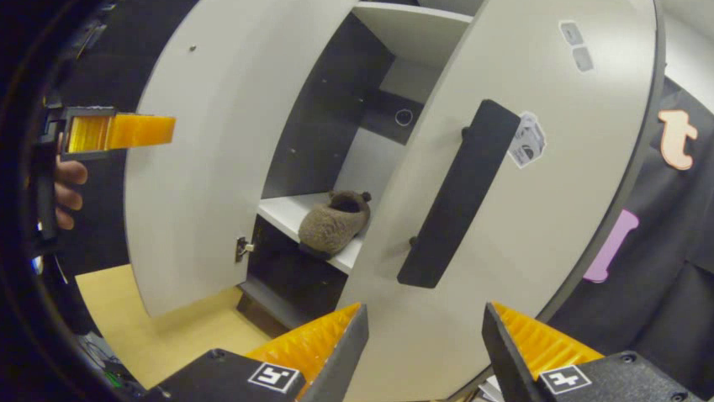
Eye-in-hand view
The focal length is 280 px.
Please report how much more distance separates the camera from pixel (x=373, y=13) than from pixel (x=499, y=77). I need it in centimetres.
Answer: The gap is 19.9 centimetres.
Of the two, pixel (x=201, y=190) and pixel (x=641, y=181), which one is farther back?
Answer: My answer is pixel (x=641, y=181).
depth check: pixel (x=261, y=44) vs pixel (x=346, y=137), which is farther
Answer: Pixel (x=346, y=137) is the more distant one.
Tell me the distance between the camera and pixel (x=306, y=23). I need it in centimetres.
Answer: 33.4 centimetres, roughly.
Find the real distance, not the image one, between pixel (x=346, y=137) and pixel (x=306, y=23). I need it in centimetres.
Answer: Estimated: 35.3 centimetres.
